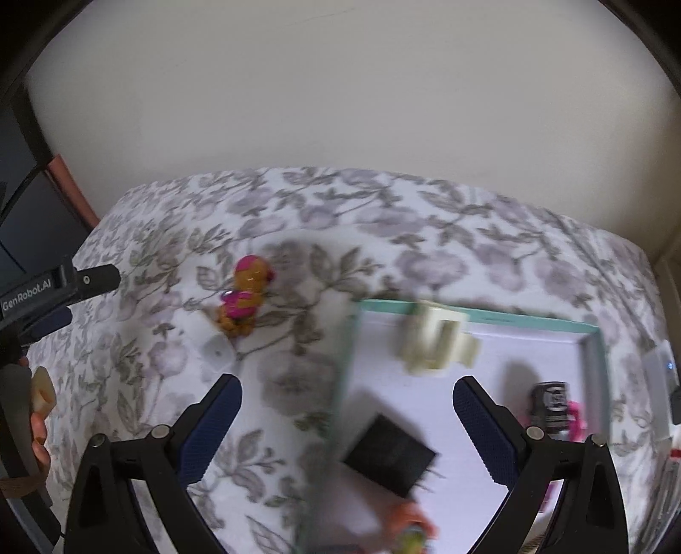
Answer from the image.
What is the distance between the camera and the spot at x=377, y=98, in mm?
It's 266 mm away.
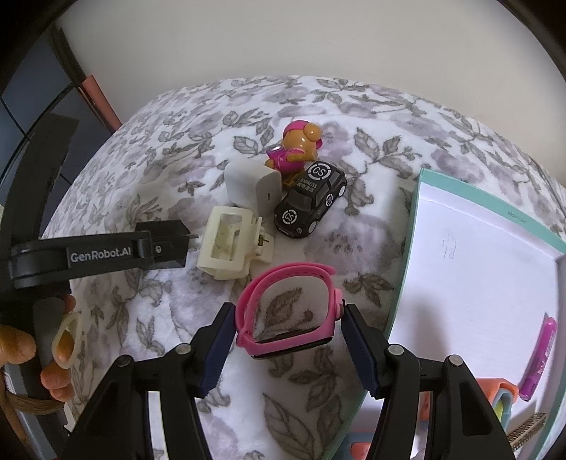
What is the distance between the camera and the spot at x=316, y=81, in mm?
It's 294 mm away.
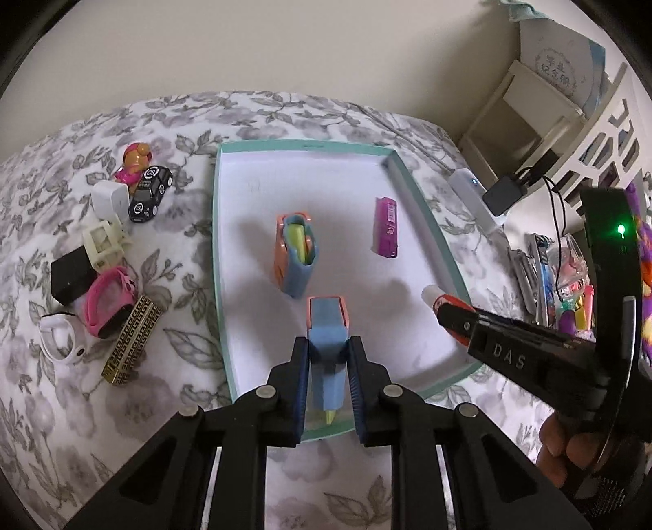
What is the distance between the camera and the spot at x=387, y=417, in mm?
It's 69 mm away.
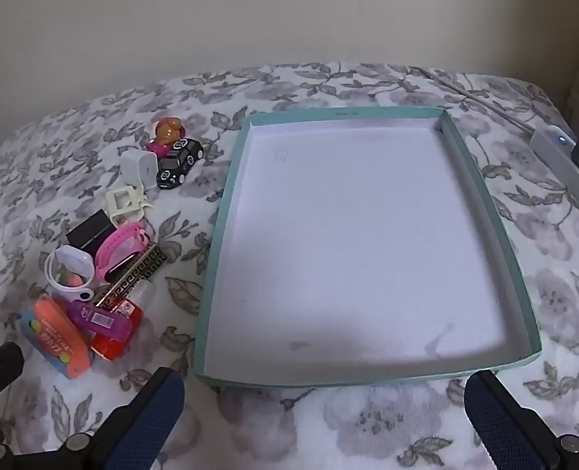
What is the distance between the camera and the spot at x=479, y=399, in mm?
It's 83 mm away.
